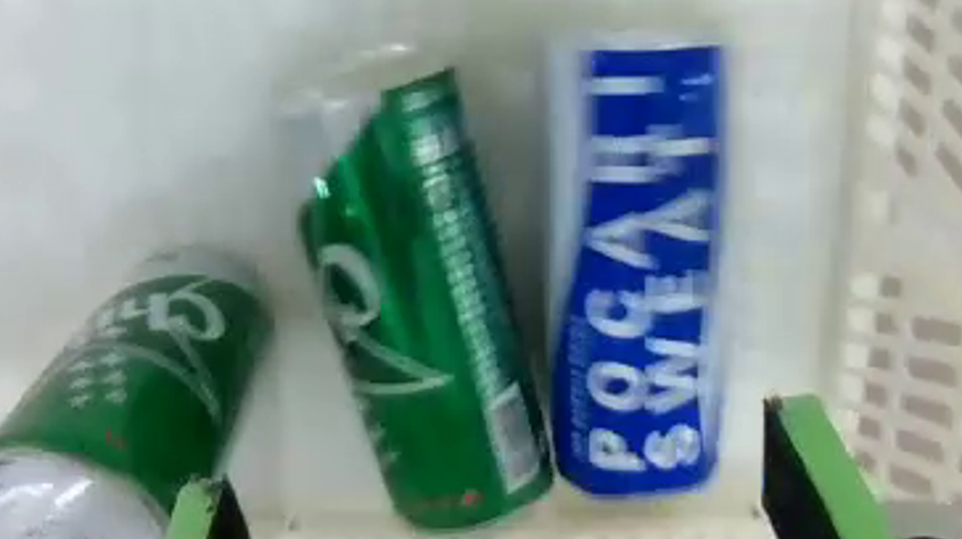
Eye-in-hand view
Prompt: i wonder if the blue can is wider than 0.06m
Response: no

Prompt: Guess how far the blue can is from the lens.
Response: 0.221m or so.

